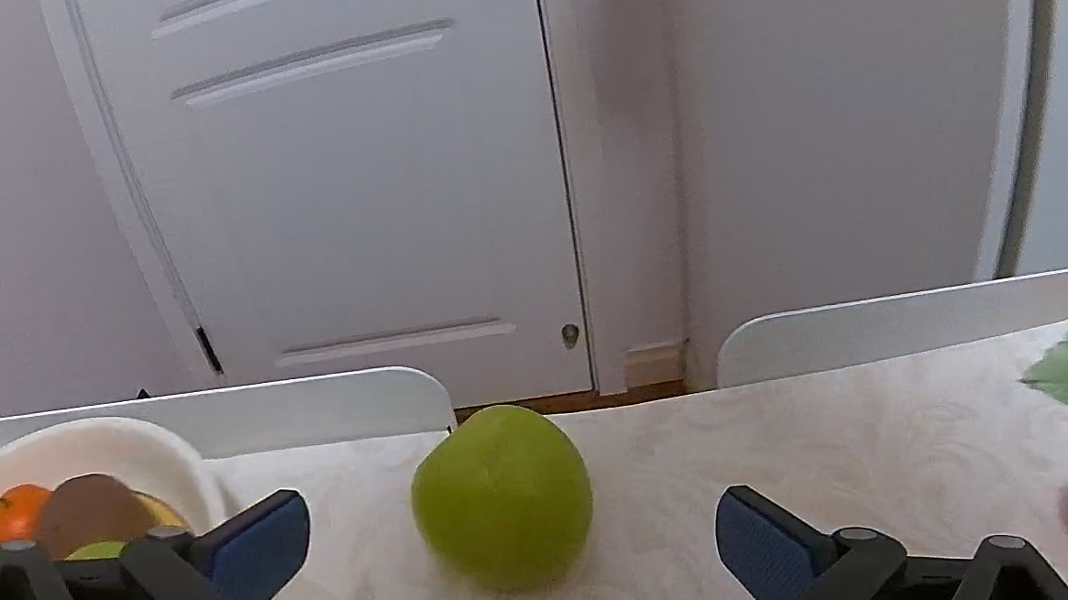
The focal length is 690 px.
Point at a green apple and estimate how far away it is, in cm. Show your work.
Position in the image: (501, 496)
Endpoints: (445, 439), (572, 567)
Span in pixels = √((572 - 445)² + (567 - 439)²) = 180 px
Real span ≈ 5.2 cm
Distance from the camera = focal length × real span / span in pixels = 690 × 5.2 / 180 = 19.9 cm
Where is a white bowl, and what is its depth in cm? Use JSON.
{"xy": [93, 441], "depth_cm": 23.9}
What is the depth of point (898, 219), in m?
0.38
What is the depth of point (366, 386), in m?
0.25
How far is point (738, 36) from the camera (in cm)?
61.1
